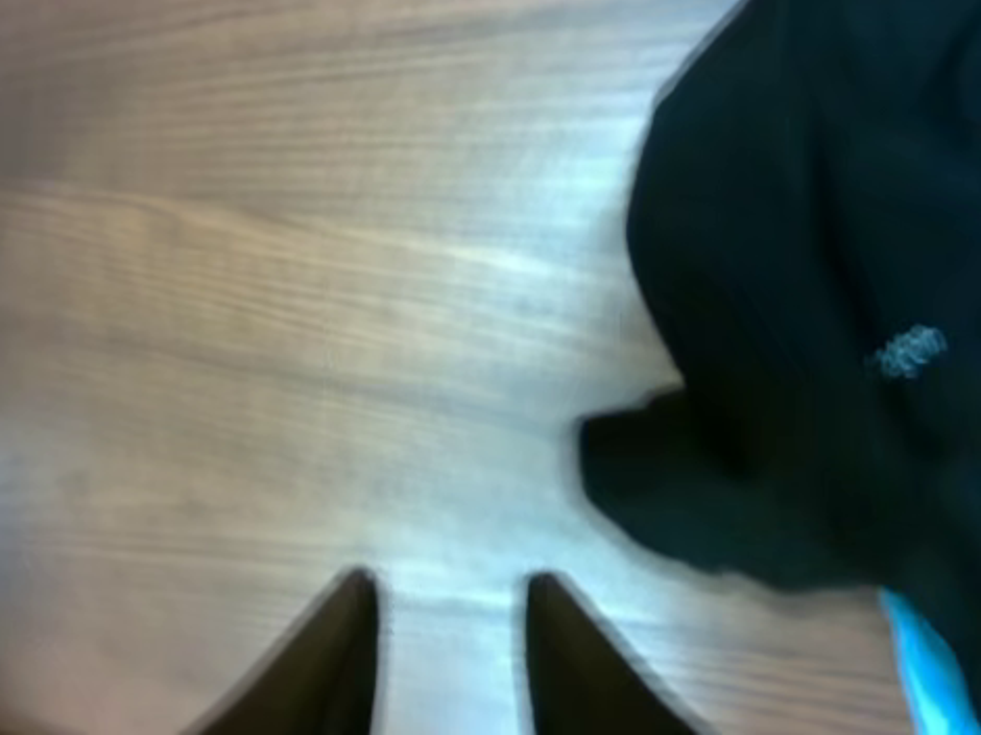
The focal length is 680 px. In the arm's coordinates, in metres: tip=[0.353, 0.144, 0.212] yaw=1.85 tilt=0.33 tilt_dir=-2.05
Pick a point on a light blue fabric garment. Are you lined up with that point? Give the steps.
Light blue fabric garment: at (929, 671)
Where the gripper would land: (568, 338)
Gap right in the picture: about 0.158 m
Gap up in the picture: about -0.134 m
Picture right, in the arm's axes = (cos(yaw), sin(yaw)) = (cos(1.85), sin(1.85)) = (-0.276, 0.961)
Picture up, in the arm's axes = (-sin(yaw), cos(yaw)) = (-0.961, -0.276)
Move = gap right * picture right + gap up * picture up = 0.158 * (-0.276, 0.961) + (-0.134) * (-0.961, -0.276) = (0.085, 0.189) m
New position = tip + move = (0.353, 0.144) + (0.085, 0.189) = (0.438, 0.333) m
Distance to move = sqrt(0.085^2 + 0.189^2) = 0.207 m
Lined up (within 0.02 m)? 0.207 >= 0.02, so no
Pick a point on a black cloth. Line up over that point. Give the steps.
Black cloth: at (879, 193)
Where the gripper would land: (568, 338)
Gap right in the picture: about 0.115 m
Gap up in the picture: about 0.064 m
Picture right, in the arm's axes = (cos(yaw), sin(yaw)) = (cos(1.85), sin(1.85)) = (-0.276, 0.961)
Picture up, in the arm's axes = (-sin(yaw), cos(yaw)) = (-0.961, -0.276)
Move = gap right * picture right + gap up * picture up = 0.115 * (-0.276, 0.961) + 0.064 * (-0.961, -0.276) = (-0.093, 0.093) m
New position = tip + move = (0.353, 0.144) + (-0.093, 0.093) = (0.260, 0.237) m
Distance to move = sqrt((-0.093)^2 + 0.093^2) = 0.132 m
Lined up before the move (within 0.02 m)? 0.132 >= 0.02, so no
